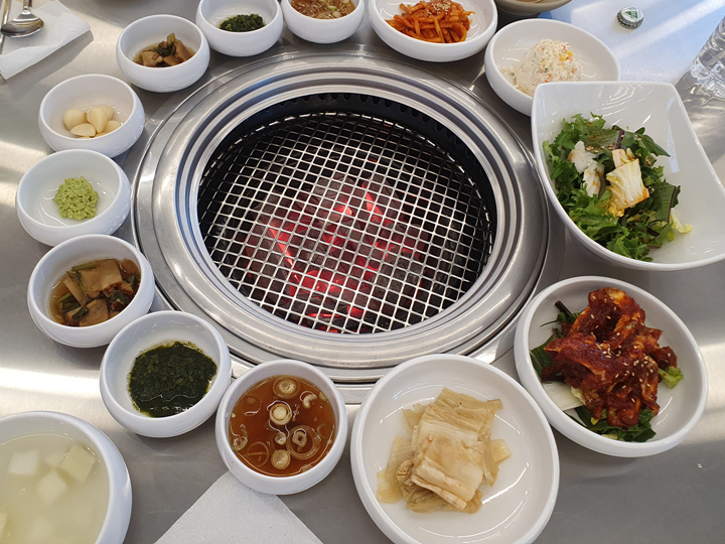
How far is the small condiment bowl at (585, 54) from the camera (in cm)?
63.3
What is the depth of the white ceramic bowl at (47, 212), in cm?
50.1
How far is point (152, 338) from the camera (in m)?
0.408
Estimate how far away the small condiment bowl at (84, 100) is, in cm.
55.0
